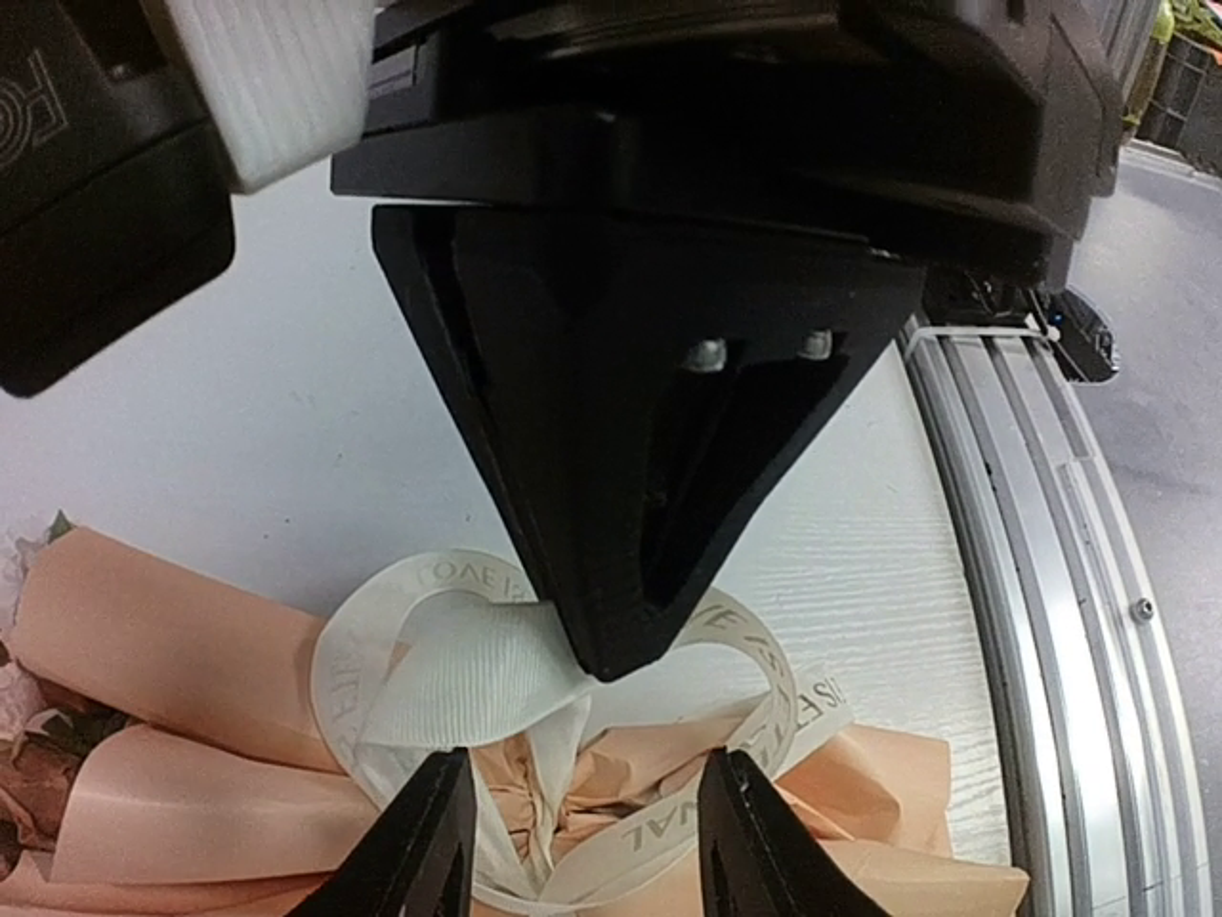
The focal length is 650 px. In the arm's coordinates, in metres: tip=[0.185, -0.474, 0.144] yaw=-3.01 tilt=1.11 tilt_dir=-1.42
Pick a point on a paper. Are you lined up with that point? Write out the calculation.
Paper: at (170, 652)
Going straight down, the gripper lands at: (610, 820)
Error right in the picture ≈ -0.134 m
Error up in the picture ≈ 0.036 m
Picture right, in the arm's axes = (cos(yaw), sin(yaw)) = (cos(-3.01), sin(-3.01)) = (-0.991, -0.131)
Picture up, in the arm's axes = (-sin(yaw), cos(yaw)) = (0.131, -0.991)
Move = error right × picture right + error up × picture up = -0.134 × (-0.991, -0.131) + 0.036 × (0.131, -0.991) = (0.138, -0.018) m
New position = tip + move = (0.185, -0.474) + (0.138, -0.018) = (0.323, -0.492) m
Length of the move = √(0.138² + (-0.018)²) = 0.139 m
Lined up (within 0.02 m)? 0.139 ≥ 0.02, so no
